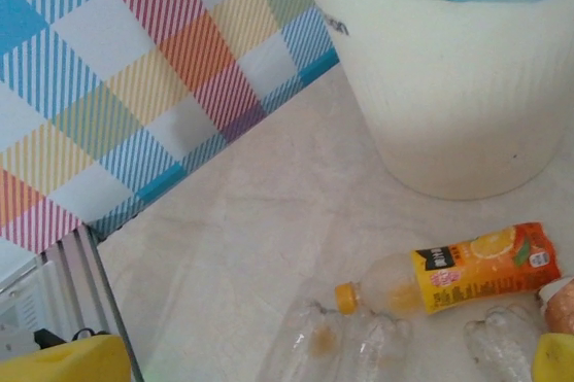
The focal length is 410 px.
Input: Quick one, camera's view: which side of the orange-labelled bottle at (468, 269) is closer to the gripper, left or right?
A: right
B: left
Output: B
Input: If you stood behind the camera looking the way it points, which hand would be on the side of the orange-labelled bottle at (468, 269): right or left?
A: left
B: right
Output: B
